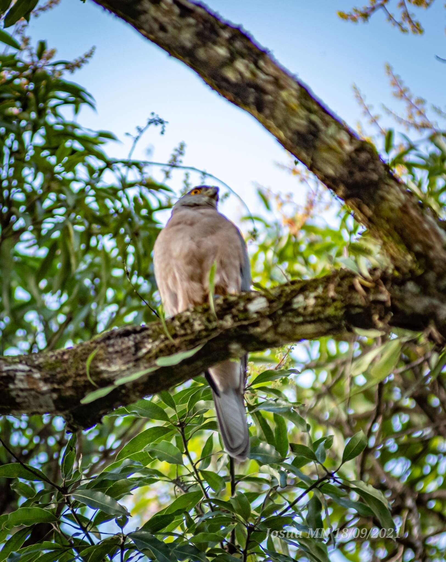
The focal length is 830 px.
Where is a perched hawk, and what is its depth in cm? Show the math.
Location: (192, 289)
Endpoints: (189, 192), (239, 460)
Size in pixels = sqrt((239 - 189)^2 + (460 - 192)^2) = 273 px
Physical size: about 35.5 cm
Depth = focal length * physical size / size in pixels = 830 * 35.5 / 273 = 107.9 cm
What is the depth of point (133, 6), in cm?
80.1
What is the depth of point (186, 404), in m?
0.968
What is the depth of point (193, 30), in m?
0.788
